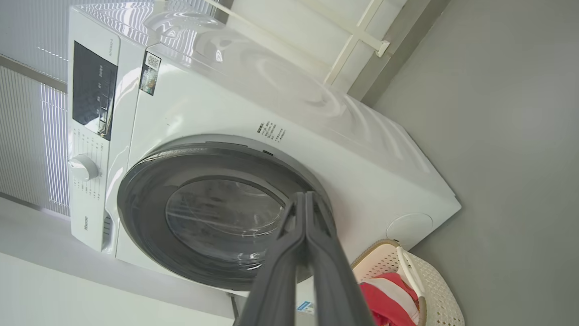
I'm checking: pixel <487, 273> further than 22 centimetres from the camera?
yes
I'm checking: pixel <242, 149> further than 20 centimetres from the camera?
yes
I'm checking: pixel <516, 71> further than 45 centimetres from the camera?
yes
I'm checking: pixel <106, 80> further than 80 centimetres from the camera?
no
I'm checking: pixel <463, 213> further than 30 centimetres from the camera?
yes
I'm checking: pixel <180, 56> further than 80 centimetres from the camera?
no
